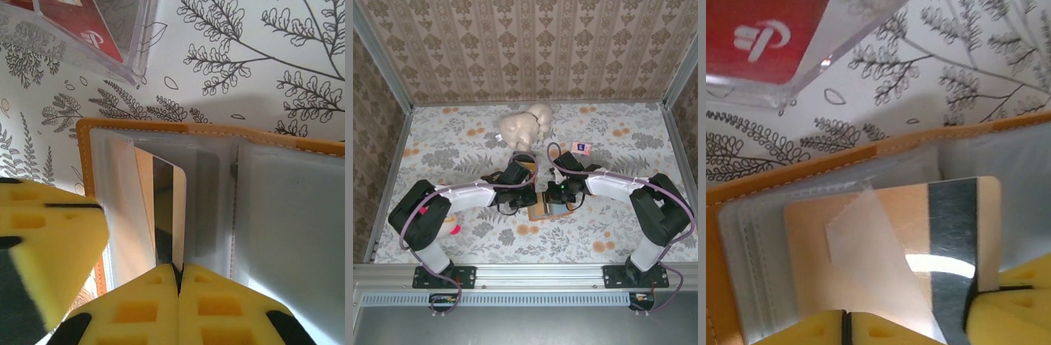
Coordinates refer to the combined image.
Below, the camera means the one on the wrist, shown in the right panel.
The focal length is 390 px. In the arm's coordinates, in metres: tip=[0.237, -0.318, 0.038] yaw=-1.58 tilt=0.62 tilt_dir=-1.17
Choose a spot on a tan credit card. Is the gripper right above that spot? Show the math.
Tan credit card: at (945, 219)
Where the gripper would land: (832, 318)
Offset right in the image ≈ 0.026 m
Offset up in the image ≈ 0.024 m
Image right, in the arm's axes = (cos(yaw), sin(yaw)) = (cos(-1.58), sin(-1.58)) = (-0.009, -1.000)
Image up, in the arm's axes = (-sin(yaw), cos(yaw)) = (1.000, -0.009)
Move = offset right × image right + offset up × image up = 0.026 × (-0.009, -1.000) + 0.024 × (1.000, -0.009) = (0.024, -0.026) m
Target = tip + move = (0.237, -0.318) + (0.024, -0.026) = (0.261, -0.344) m
Length of the move = √(0.024² + (-0.026)²) = 0.035 m
Lined up (within 0.02 m)? 0.035 ≥ 0.02, so no
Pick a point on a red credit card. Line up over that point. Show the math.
Red credit card: at (717, 19)
Where the gripper would land: (832, 318)
Offset right in the image ≈ -0.025 m
Offset up in the image ≈ 0.069 m
Image right, in the arm's axes = (cos(yaw), sin(yaw)) = (cos(-1.58), sin(-1.58)) = (-0.009, -1.000)
Image up, in the arm's axes = (-sin(yaw), cos(yaw)) = (1.000, -0.009)
Move = offset right × image right + offset up × image up = -0.025 × (-0.009, -1.000) + 0.069 × (1.000, -0.009) = (0.069, 0.024) m
Target = tip + move = (0.237, -0.318) + (0.069, 0.024) = (0.306, -0.294) m
Length of the move = √(0.069² + 0.024²) = 0.073 m
Lined up before the move (within 0.02 m)? 0.073 ≥ 0.02, so no
